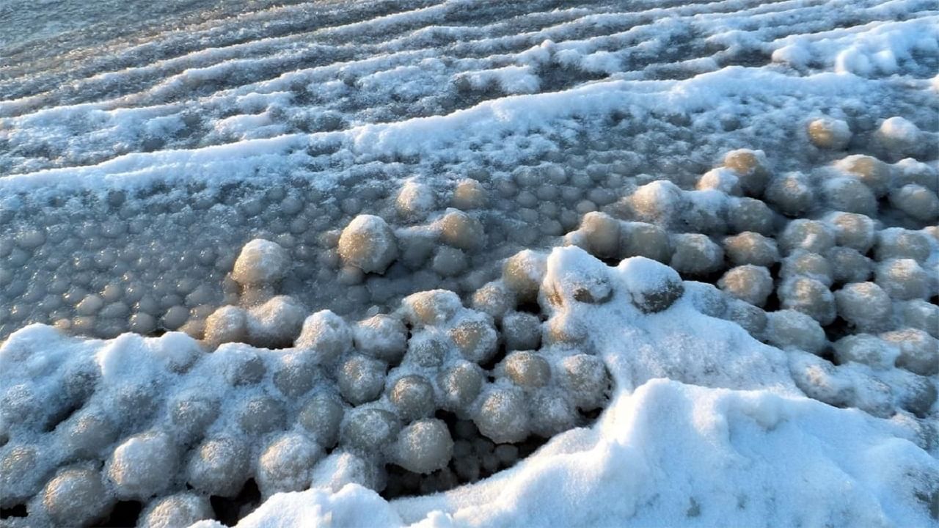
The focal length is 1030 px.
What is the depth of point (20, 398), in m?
1.522
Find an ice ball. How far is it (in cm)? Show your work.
Position in the image: (76, 497)
Edge pixels: (42, 499), (111, 495)
Apparent size = √((111 − 42)² + (499 − 495)²) = 69 px
Physical size ≈ 9.5 cm
Distance = focal length × physical size ÷ apparent size = 1030 × 9.5 ÷ 69 = 141.8 cm
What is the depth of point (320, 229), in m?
1.857
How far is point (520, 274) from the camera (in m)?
1.697
